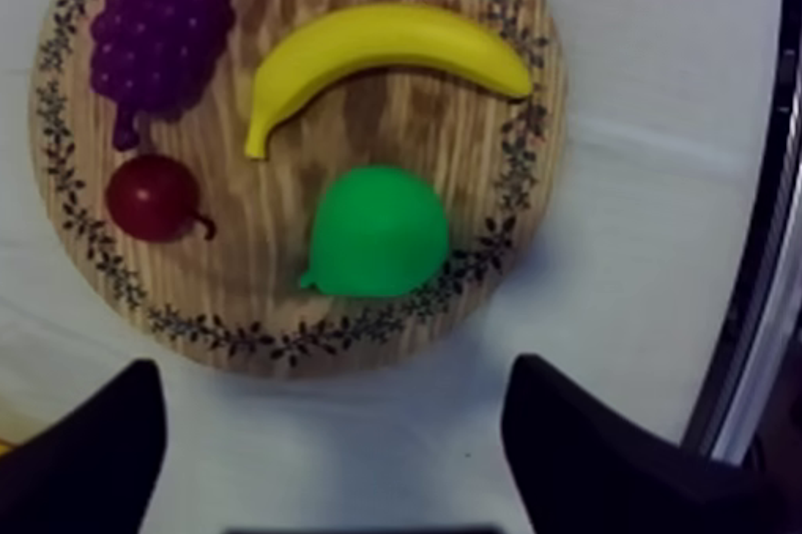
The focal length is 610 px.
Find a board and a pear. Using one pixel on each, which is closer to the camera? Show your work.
Board: pixel (268, 290), depth ≈ 37.8 cm
Pear: pixel (377, 232), depth ≈ 30.8 cm
Comparison: 30.8 < 37.8
Answer: pear
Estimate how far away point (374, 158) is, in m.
0.35
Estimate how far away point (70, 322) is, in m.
0.41
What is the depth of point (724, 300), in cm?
32.5
